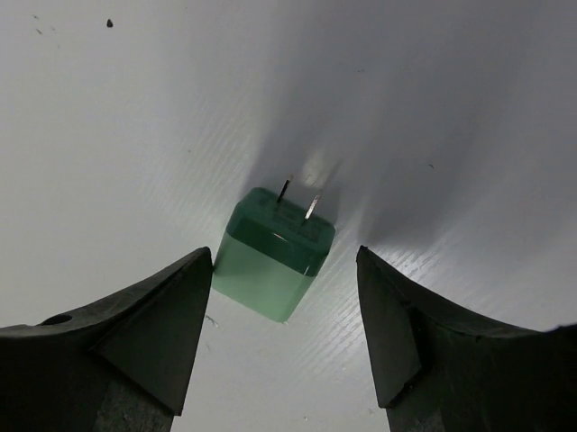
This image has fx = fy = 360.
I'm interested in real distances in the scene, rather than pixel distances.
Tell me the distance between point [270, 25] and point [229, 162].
56 millimeters
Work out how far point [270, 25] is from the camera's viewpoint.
128 millimeters
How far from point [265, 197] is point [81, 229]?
111 millimeters
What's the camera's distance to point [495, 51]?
115 millimeters
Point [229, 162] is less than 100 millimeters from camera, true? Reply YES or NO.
NO
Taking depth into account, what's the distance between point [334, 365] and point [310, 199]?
95 millimeters
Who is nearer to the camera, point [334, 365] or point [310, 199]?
point [310, 199]
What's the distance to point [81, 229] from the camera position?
190 millimeters
